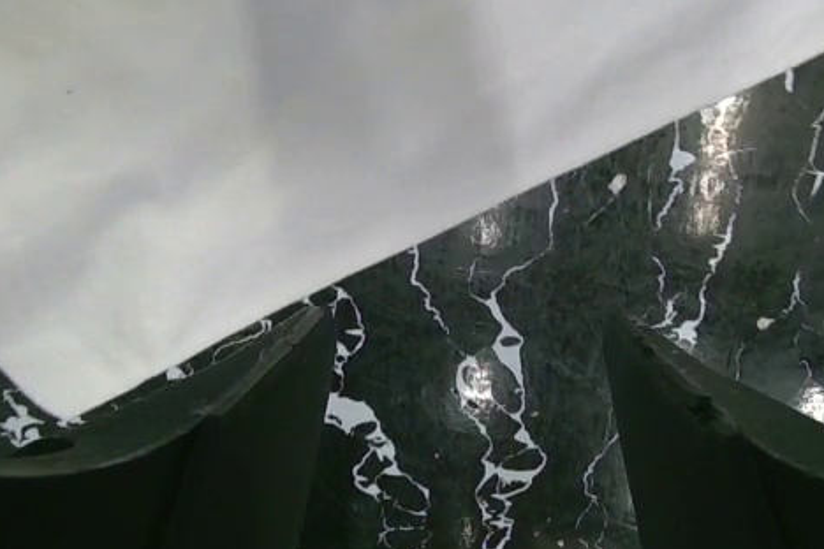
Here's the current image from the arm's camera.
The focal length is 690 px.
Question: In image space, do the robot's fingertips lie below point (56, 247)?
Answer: yes

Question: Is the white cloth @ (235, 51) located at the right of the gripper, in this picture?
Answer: no

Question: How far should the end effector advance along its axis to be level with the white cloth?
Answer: 0.065 meters

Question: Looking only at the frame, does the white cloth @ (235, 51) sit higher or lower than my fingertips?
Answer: higher

